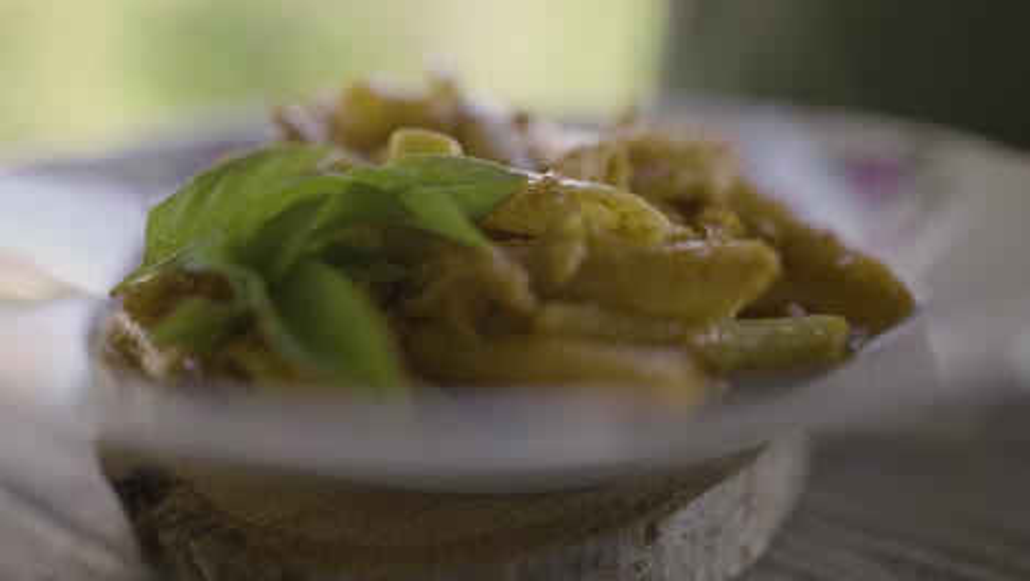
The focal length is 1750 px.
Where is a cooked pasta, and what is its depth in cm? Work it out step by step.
Position in the image: (491, 258)
Opposite edges: (148, 245), (907, 291)
Apparent span = sqrt((907 - 148)**2 + (291 - 245)**2) = 760 px
Physical span ~ 12.8 cm
Depth = focal length * physical span / apparent span = 1750 * 12.8 / 760 = 29.5 cm
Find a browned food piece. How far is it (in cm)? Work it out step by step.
Position in the image: (555, 364)
Opposite edges: (408, 353), (707, 381)
Apparent span = sqrt((707 - 408)**2 + (381 - 353)**2) = 300 px
Physical span ~ 4.8 cm
Depth = focal length * physical span / apparent span = 1750 * 4.8 / 300 = 28.0 cm
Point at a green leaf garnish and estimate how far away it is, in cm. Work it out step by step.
Position in the image: (307, 256)
Opposite edges: (113, 291), (522, 181)
Apparent span = sqrt((522 - 113)**2 + (291 - 181)**2) = 424 px
Physical span ~ 7.1 cm
Depth = focal length * physical span / apparent span = 1750 * 7.1 / 424 = 29.3 cm
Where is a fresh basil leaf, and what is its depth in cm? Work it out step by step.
Position in the image: (218, 201)
Opposite edges: (113, 291), (322, 146)
Apparent span = sqrt((322 - 113)**2 + (291 - 146)**2) = 254 px
Physical span ~ 4.6 cm
Depth = focal length * physical span / apparent span = 1750 * 4.6 / 254 = 31.7 cm
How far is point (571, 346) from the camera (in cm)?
28.0
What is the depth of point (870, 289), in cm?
34.4
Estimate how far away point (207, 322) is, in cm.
28.9
